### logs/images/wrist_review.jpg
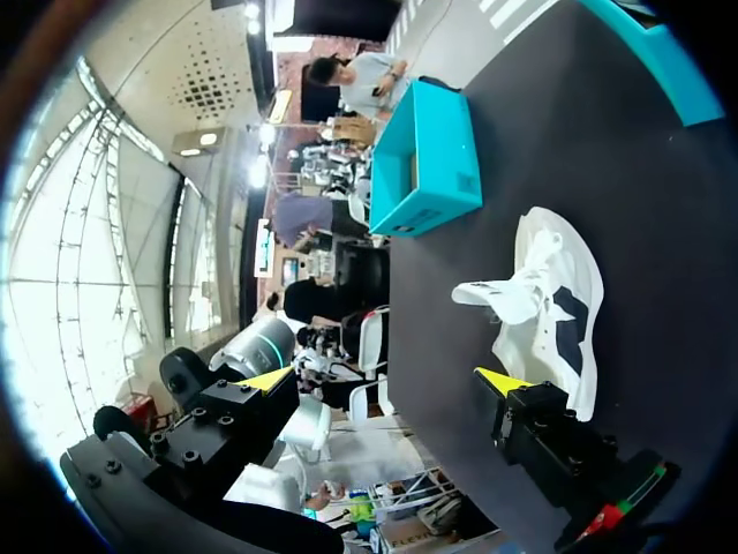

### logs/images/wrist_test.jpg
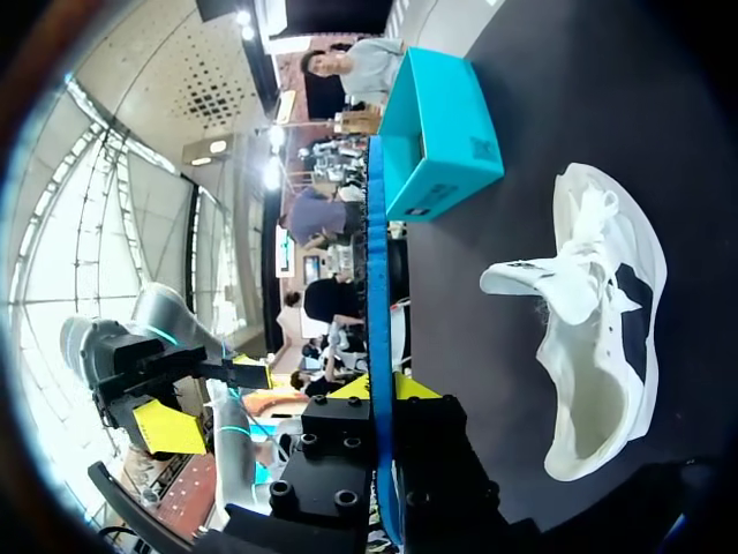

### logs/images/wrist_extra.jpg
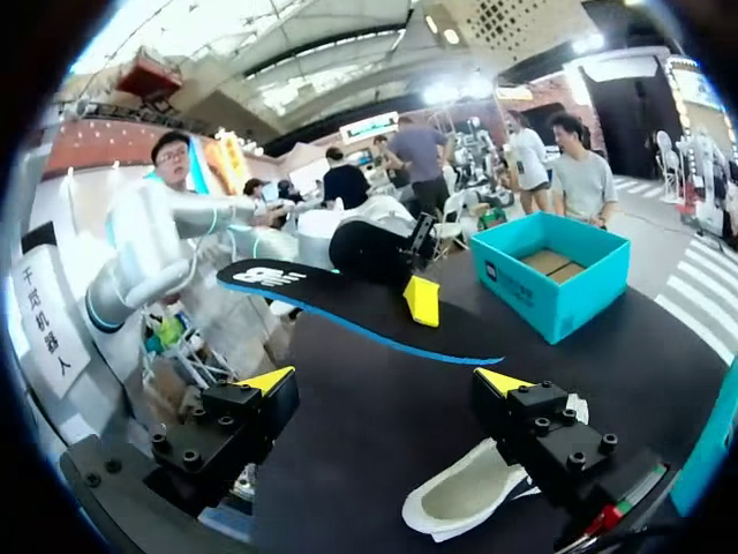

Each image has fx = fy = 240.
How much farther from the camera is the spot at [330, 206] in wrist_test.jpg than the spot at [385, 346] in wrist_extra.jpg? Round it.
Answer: 2.0 m
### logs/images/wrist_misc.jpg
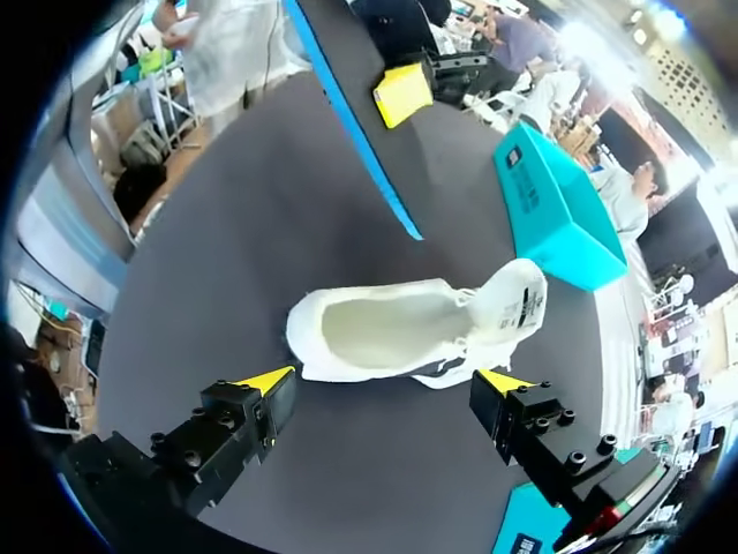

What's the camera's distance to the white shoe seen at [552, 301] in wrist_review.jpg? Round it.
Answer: 0.2 m
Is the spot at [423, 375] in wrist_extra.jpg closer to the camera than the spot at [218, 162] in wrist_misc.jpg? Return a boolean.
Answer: false
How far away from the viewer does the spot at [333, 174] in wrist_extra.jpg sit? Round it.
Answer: 1.9 m
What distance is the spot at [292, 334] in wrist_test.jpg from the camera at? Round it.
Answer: 6.2 m
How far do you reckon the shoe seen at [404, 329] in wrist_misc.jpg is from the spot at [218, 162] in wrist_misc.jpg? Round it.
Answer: 0.4 m
